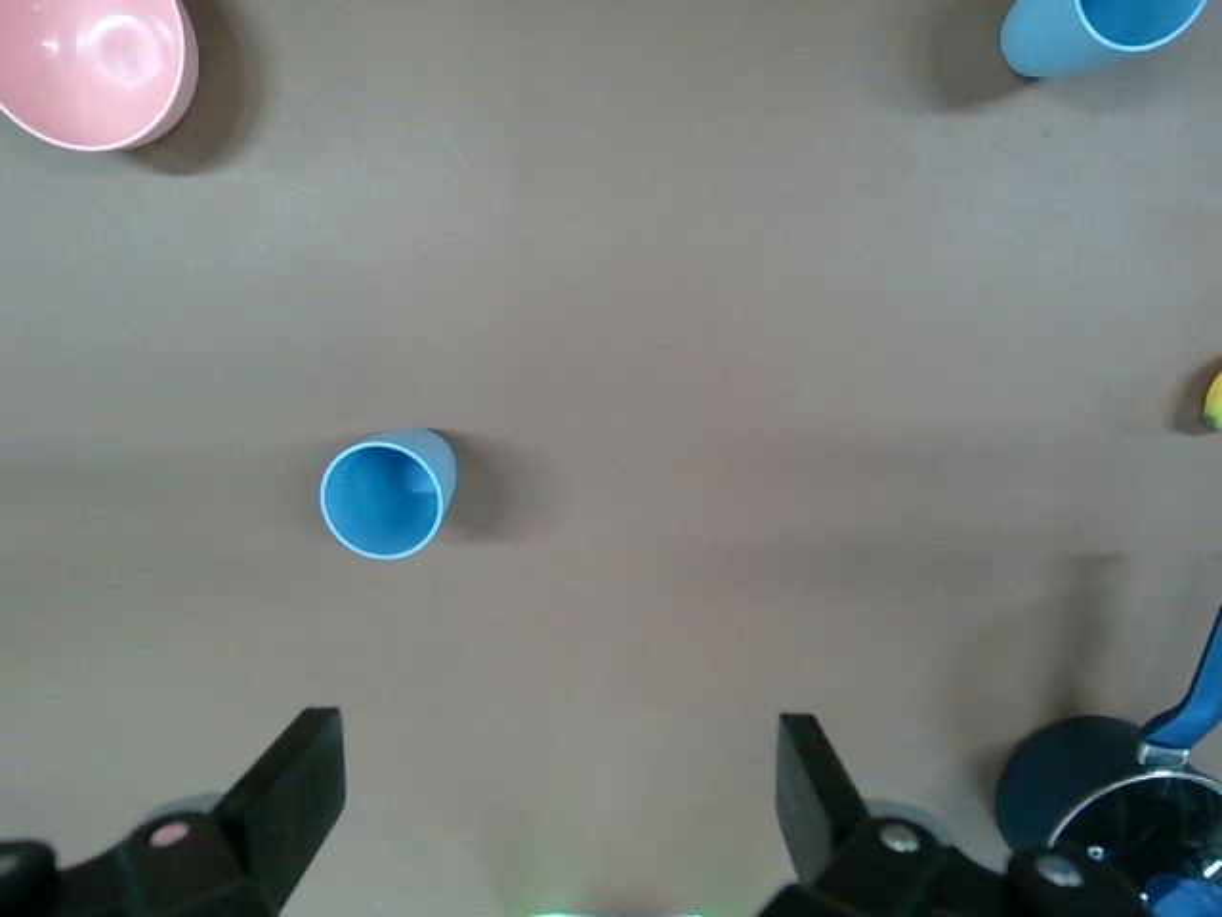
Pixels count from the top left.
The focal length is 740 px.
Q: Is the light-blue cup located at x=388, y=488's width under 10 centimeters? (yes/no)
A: yes
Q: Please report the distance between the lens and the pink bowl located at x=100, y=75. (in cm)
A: 49.8 centimeters
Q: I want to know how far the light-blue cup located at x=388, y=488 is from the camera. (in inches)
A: 21.8 inches
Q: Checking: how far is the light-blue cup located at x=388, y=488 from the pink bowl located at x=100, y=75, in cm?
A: 33.9 centimeters
